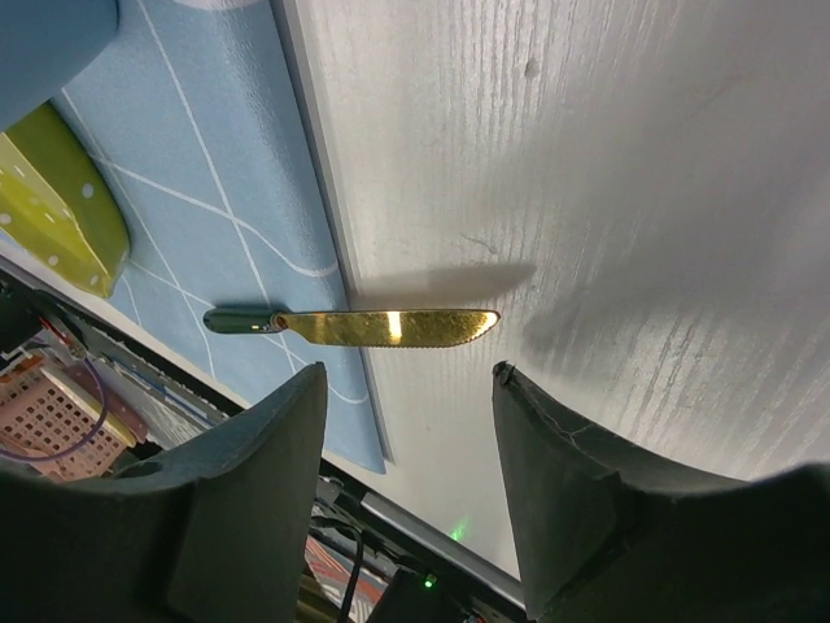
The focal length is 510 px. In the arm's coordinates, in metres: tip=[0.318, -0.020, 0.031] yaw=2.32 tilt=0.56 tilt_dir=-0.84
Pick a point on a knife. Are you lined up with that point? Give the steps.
Knife: at (407, 327)
Going straight down, the gripper lands at: (431, 340)
Error right in the picture ≈ -0.009 m
Error up in the picture ≈ 0.000 m
Picture right, in the arm's axes = (cos(yaw), sin(yaw)) = (cos(2.32), sin(2.32)) = (-0.681, 0.732)
Picture up, in the arm's axes = (-sin(yaw), cos(yaw)) = (-0.732, -0.681)
Move = error right × picture right + error up × picture up = -0.009 × (-0.681, 0.732) + 0.000 × (-0.732, -0.681) = (0.006, -0.007) m
Goal = tip + move = (0.318, -0.020) + (0.006, -0.007) = (0.324, -0.027) m
Distance to move = √(0.006² + (-0.007)²) = 0.009 m
Lined up (within 0.02 m)? 0.009 < 0.02, so yes
